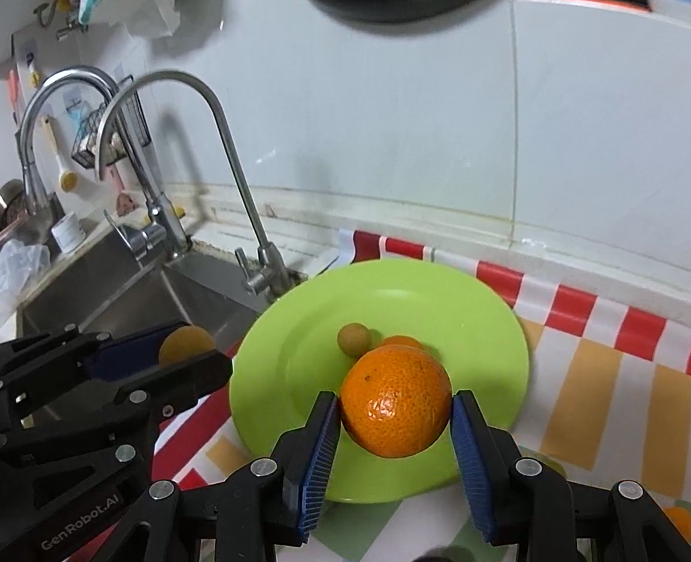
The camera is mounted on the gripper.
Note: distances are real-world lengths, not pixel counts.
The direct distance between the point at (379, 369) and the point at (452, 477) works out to 10 cm.
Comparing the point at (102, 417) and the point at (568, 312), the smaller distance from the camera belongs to the point at (102, 417).
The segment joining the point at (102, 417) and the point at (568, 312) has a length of 30 cm.
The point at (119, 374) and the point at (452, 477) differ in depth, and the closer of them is the point at (119, 374).
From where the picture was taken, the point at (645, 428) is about 16 cm away.
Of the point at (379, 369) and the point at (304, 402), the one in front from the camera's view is the point at (379, 369).
